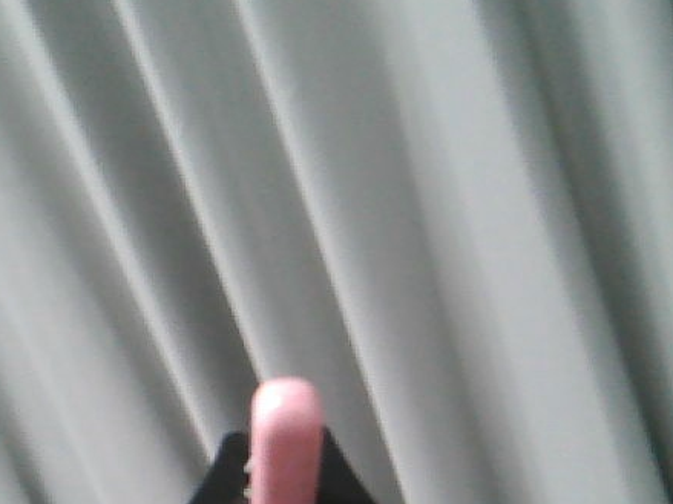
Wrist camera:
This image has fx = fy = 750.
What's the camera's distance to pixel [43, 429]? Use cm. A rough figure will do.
68
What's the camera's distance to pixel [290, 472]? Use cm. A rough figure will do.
8
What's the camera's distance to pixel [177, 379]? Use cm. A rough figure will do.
60
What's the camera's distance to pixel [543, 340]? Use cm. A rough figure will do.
52
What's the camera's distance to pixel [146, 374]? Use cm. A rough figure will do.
63
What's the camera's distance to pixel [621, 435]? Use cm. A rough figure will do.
52
